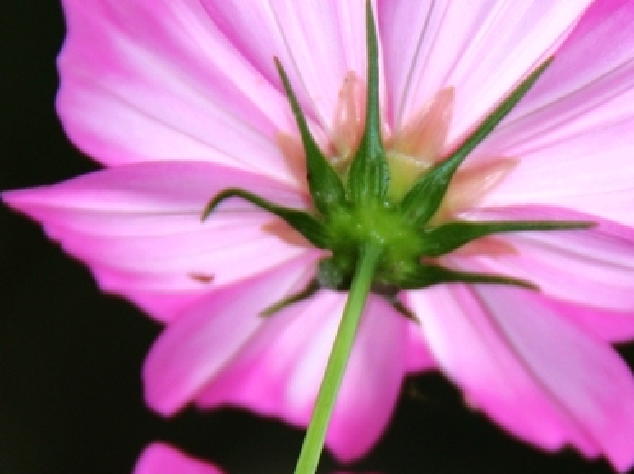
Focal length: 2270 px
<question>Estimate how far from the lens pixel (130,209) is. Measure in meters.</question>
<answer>Close to 0.218 m.</answer>
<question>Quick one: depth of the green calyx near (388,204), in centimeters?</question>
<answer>That's 22.2 cm.</answer>
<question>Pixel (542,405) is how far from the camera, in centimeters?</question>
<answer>23.9 cm from the camera.</answer>
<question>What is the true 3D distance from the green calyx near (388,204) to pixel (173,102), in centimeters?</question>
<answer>Straight line: 2.3 cm.</answer>
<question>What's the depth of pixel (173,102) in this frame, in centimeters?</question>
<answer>Looks like 22.2 cm.</answer>
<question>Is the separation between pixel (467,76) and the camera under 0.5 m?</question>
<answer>Yes</answer>
